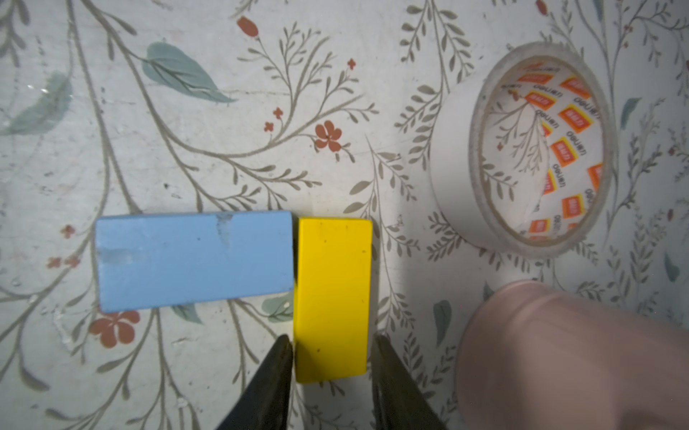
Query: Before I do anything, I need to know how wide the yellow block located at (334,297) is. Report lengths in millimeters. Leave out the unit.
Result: 31
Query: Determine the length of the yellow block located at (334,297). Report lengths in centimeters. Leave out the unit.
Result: 6.1
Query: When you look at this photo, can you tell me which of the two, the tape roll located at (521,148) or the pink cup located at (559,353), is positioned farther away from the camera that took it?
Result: tape roll
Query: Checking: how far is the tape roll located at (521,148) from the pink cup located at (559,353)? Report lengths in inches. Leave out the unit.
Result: 3.9
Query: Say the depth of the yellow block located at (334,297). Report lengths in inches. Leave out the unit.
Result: 3.8
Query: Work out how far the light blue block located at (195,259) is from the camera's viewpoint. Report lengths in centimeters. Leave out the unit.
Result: 8.2
